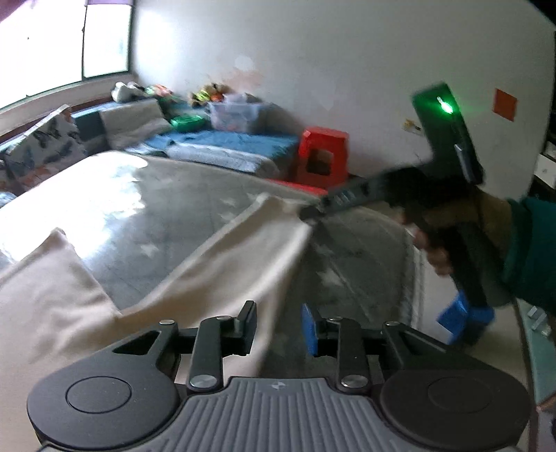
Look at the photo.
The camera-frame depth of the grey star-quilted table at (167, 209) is one foot.
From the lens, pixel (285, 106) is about six feet away.
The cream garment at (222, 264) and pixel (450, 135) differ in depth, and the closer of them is pixel (450, 135).
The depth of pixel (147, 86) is seven feet.
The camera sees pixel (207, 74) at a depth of six feet.
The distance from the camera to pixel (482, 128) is four feet.
